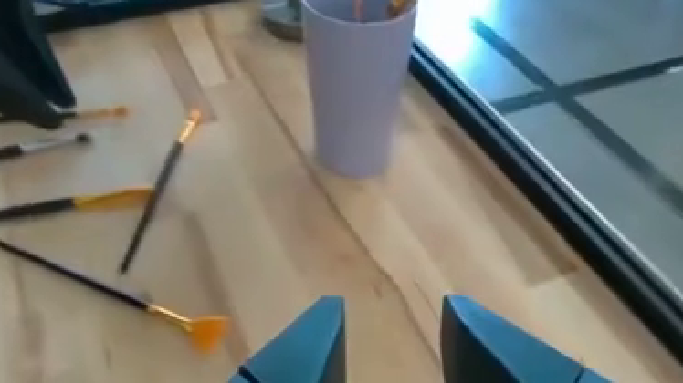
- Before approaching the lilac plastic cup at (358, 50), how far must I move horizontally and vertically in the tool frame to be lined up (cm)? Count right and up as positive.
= [-0.5, 2.7]
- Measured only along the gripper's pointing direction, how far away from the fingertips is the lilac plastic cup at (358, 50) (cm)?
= 28.8
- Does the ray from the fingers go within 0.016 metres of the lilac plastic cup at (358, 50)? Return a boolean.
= false
